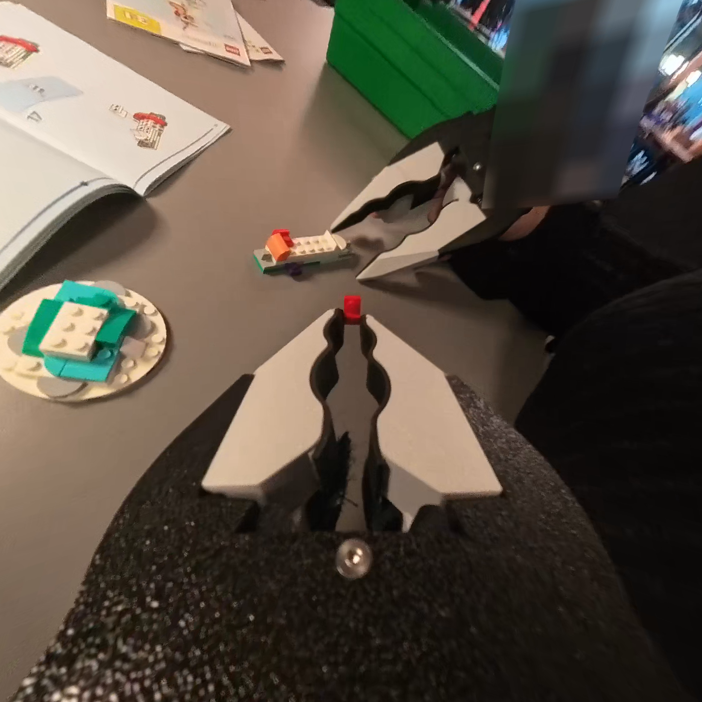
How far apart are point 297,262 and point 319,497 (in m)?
0.155

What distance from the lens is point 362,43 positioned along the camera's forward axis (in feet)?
1.288

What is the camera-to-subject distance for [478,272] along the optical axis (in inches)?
11.88

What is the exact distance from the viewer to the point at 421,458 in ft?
0.232

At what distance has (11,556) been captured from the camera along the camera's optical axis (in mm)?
107

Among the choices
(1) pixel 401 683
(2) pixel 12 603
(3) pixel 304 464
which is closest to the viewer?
(1) pixel 401 683

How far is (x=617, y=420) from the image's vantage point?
0.156 metres

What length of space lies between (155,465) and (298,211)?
23.6 centimetres

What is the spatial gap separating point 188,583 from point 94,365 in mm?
128

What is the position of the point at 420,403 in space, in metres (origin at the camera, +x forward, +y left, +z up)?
(0.085, -0.020, -0.015)

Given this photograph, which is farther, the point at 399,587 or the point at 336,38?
the point at 336,38

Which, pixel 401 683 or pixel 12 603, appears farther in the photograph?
pixel 12 603

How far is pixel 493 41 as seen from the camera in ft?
12.633

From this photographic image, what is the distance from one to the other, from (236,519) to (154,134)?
0.937 ft

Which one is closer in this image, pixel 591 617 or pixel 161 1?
pixel 591 617

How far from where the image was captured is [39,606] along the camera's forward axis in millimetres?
104

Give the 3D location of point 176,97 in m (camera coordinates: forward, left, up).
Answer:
(0.260, 0.150, 0.220)

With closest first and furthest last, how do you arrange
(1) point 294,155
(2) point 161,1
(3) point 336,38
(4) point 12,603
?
1. (4) point 12,603
2. (1) point 294,155
3. (2) point 161,1
4. (3) point 336,38

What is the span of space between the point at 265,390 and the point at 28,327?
126mm

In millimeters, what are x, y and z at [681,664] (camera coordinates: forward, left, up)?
(98, -105, -100)

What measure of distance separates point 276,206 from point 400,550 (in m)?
0.257

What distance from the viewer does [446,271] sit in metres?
0.306

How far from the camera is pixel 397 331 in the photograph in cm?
23.6
